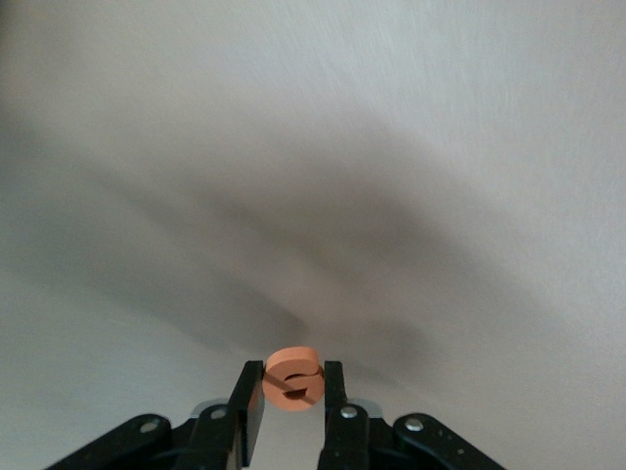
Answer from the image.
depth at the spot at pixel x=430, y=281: 6.3 inches
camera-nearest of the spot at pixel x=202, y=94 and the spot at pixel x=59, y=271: The spot at pixel x=202, y=94
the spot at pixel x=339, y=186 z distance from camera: 6.0 inches
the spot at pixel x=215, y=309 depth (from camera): 6.8 inches
